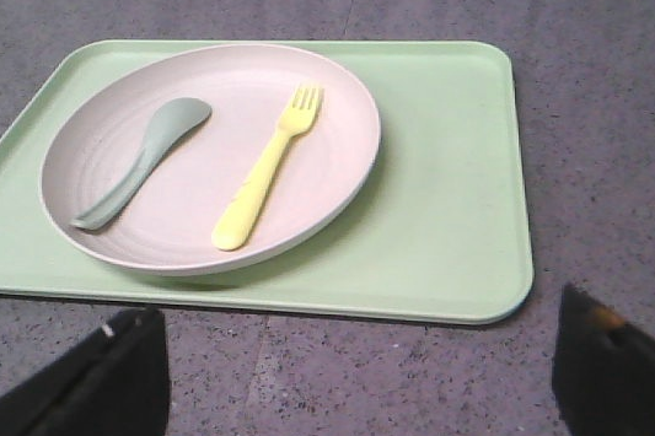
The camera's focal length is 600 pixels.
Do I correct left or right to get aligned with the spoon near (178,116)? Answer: left
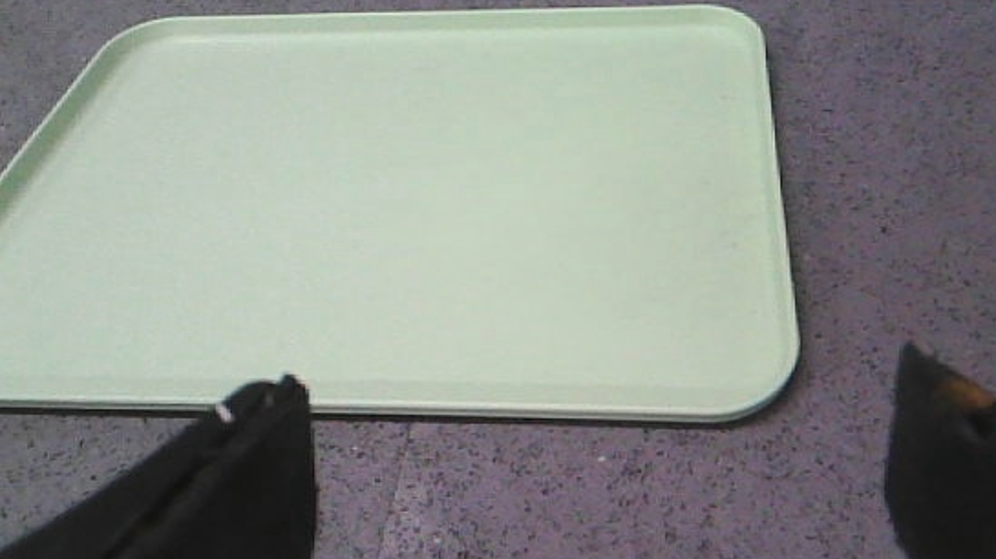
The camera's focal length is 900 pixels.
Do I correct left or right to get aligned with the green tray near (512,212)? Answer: left
